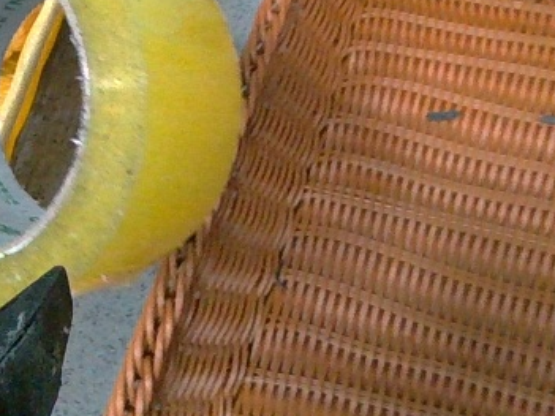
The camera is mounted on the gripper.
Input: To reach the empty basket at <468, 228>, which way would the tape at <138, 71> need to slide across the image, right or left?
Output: Right
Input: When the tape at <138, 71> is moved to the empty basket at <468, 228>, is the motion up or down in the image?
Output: Down
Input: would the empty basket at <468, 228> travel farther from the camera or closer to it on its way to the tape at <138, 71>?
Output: Closer
